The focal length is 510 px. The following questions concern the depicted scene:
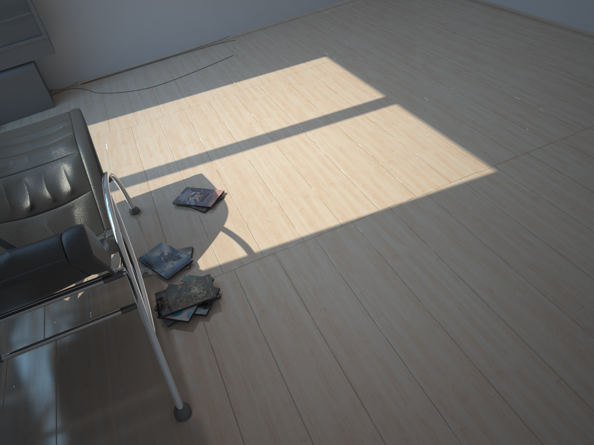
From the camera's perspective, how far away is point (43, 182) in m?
2.84

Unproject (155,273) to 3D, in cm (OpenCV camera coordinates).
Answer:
(-82, 29, 298)

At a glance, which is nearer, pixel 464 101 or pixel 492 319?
pixel 492 319

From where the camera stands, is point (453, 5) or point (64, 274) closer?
point (64, 274)

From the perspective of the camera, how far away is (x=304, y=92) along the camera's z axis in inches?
181

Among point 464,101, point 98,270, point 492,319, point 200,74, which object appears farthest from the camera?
point 200,74

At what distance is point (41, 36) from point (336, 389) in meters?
4.70

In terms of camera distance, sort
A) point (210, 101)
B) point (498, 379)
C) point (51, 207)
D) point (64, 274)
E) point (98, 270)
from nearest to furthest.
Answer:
1. point (64, 274)
2. point (98, 270)
3. point (498, 379)
4. point (51, 207)
5. point (210, 101)

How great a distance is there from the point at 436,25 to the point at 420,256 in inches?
138

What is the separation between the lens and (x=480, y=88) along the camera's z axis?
4074mm

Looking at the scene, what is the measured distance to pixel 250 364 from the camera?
2373 mm

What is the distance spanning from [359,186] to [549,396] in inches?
67.0

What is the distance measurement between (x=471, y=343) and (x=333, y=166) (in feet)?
5.52

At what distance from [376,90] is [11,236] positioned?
3005 mm

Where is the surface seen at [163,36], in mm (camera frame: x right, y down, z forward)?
(-1526, -2131, 5897)

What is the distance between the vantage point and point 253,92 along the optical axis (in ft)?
15.7

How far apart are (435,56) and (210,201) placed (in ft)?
8.66

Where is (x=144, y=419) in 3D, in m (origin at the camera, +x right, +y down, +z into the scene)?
(-0.66, 0.86, 2.24)

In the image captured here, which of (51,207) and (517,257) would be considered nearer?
(517,257)

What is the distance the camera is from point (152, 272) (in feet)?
9.82

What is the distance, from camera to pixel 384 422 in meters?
2.03

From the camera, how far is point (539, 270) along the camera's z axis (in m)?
2.51

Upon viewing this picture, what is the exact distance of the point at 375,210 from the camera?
3.10 metres
